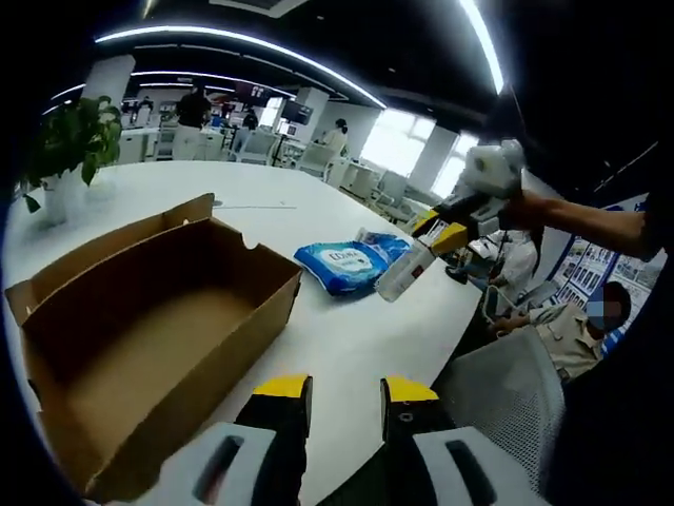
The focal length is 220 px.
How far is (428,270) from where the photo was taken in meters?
0.633

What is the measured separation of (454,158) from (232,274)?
4824 millimetres

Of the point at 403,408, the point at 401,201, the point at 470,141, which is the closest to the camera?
the point at 403,408

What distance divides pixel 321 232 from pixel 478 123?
4.601 meters

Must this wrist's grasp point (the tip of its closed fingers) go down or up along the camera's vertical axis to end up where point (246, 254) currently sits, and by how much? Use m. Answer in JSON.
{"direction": "up", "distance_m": 0.074}

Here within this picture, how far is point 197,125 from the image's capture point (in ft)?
5.499

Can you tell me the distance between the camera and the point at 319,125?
4.909m

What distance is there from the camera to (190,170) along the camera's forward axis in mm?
625

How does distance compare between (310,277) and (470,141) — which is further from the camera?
(470,141)

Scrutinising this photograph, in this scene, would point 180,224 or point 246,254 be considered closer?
point 246,254

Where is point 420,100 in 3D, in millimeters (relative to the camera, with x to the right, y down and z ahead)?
(1497, -3531, 3289)

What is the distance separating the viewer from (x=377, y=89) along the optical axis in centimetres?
343.3

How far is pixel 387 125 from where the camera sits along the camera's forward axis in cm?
417.7

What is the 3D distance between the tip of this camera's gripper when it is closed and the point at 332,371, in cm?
13.6

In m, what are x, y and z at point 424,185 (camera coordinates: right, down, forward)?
(1.631, -1.877, 4.175)

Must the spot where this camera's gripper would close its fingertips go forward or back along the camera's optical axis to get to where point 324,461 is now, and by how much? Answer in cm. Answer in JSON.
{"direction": "forward", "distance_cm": 2.6}

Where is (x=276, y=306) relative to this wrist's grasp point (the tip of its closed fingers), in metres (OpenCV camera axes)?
(-0.064, -0.021, 0.076)

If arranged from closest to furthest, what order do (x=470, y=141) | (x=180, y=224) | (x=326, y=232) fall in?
(x=180, y=224), (x=326, y=232), (x=470, y=141)

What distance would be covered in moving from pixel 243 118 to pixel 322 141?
126.6 centimetres

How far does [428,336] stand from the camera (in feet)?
1.206

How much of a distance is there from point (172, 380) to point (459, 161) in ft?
16.243

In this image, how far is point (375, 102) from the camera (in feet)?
12.999

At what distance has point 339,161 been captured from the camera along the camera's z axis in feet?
11.879

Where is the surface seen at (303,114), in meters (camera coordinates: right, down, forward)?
(-0.701, -2.608, 2.874)

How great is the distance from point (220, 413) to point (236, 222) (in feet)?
1.302

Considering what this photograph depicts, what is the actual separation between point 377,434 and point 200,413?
17.6cm

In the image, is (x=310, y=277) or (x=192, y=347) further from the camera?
(x=310, y=277)
